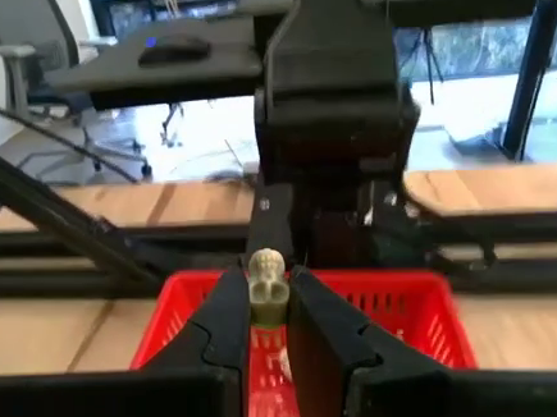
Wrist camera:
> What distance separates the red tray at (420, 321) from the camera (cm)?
Close to 23.3 centimetres.
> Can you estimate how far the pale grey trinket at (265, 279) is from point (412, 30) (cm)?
Just about 61.6 centimetres.
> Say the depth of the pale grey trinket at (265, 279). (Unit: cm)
Roughly 9.7 centimetres.
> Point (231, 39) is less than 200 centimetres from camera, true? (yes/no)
Yes
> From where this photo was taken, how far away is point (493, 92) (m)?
2.945 metres from the camera.
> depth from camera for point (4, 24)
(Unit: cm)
About 189.0 centimetres from the camera.
